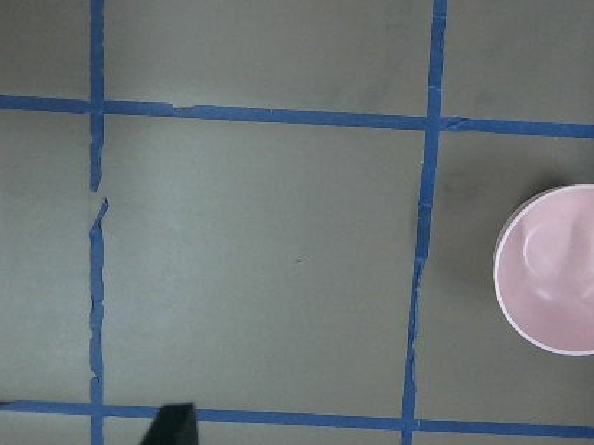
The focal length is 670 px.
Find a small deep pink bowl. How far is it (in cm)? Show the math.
Pixel: (583, 270)
Opposite edges: (582, 185), (582, 354)
Span in pixels = 354 - 185 = 169 px
True span ≈ 11.9 cm
Distance from the camera = focal length × true span / span in pixels = 670 × 11.9 / 169 = 47.2 cm
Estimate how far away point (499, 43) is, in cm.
47.5
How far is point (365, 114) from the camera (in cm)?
48.2
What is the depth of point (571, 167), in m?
0.490
